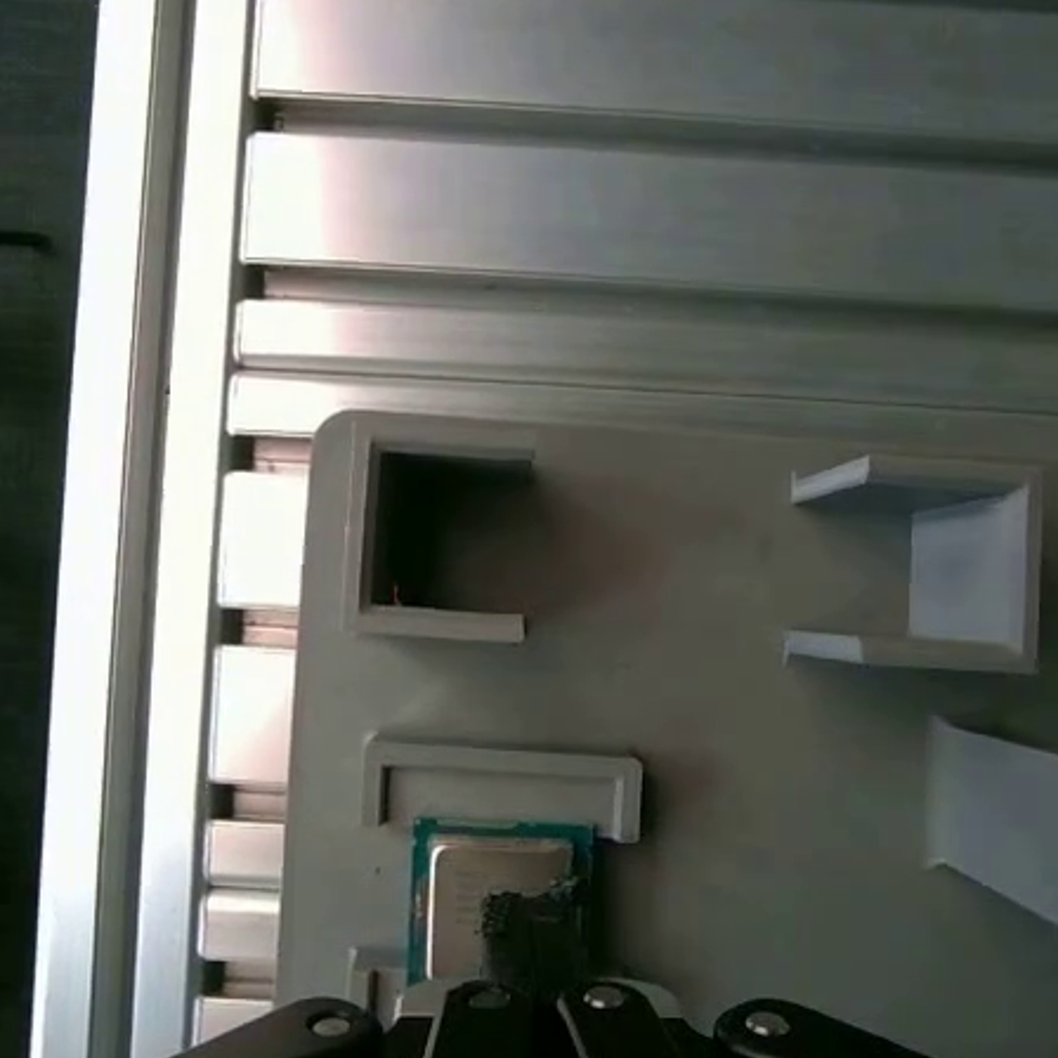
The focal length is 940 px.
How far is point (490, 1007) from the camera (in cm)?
10.9
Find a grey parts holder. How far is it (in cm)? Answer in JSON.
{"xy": [974, 511], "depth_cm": 18.3}
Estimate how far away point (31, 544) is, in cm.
107.0
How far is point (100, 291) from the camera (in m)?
0.217
